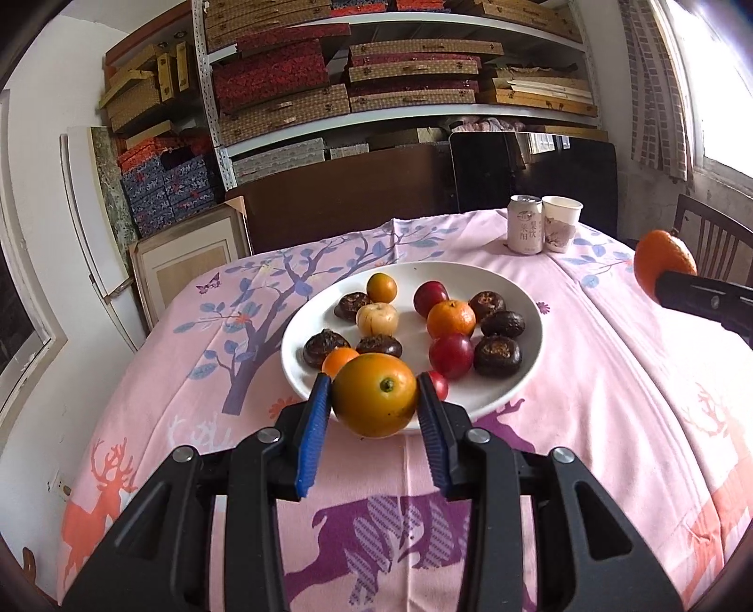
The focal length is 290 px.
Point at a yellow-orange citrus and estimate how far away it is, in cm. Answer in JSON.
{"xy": [375, 394], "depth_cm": 10.2}
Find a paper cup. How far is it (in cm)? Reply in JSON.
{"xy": [561, 222], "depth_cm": 37.6}
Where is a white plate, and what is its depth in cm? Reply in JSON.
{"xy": [529, 339], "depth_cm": 23.2}
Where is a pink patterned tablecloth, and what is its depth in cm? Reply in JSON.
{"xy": [611, 400], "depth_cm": 18.0}
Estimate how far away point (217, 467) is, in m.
0.068
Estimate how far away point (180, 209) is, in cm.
108.8
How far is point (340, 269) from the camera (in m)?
0.475
